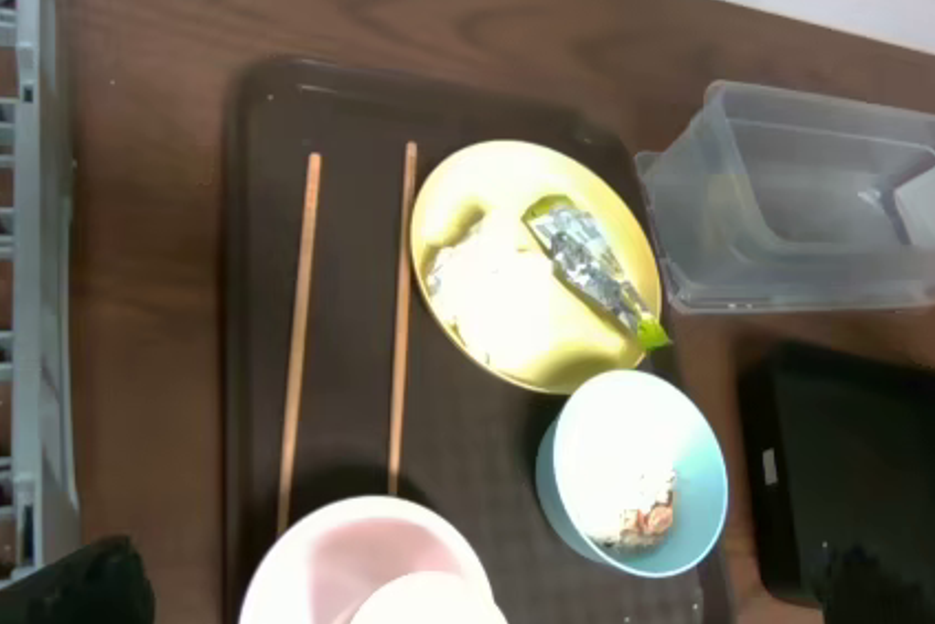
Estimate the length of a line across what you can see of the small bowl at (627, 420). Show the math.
Actual span ≈ 11.5 cm
Edge pixels: (603, 563), (670, 384)
Span in pixels = √((670 − 603)² + (563 − 384)²) = 191 px
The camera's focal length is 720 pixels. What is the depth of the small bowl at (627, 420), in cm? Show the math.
Distance = focal length × actual span / span in pixels = 720 × 11.5 / 191 = 43.4 cm
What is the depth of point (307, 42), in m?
0.487
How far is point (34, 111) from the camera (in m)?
0.294
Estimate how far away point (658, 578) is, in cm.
44.5
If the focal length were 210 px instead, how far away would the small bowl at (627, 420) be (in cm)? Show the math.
Distance = focal length × actual span / span in pixels = 210 × 11.5 / 191 = 12.6 cm
